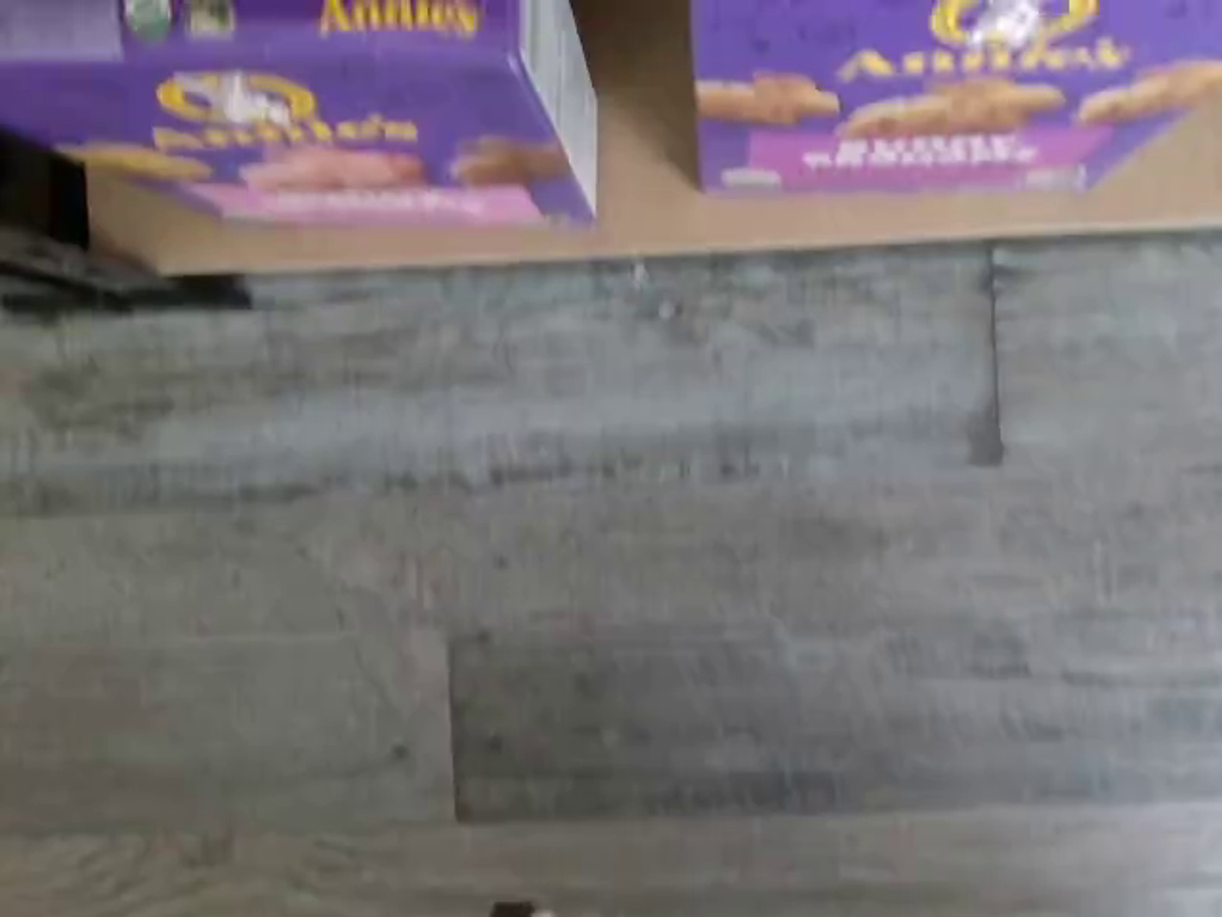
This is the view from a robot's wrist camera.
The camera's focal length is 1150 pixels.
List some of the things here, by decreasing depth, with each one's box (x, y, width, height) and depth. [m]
- brown cardboard sheet: [90, 0, 1132, 275], 0.426 m
- purple snack box: [693, 0, 529, 193], 0.302 m
- purple snack box: [0, 0, 598, 225], 0.269 m

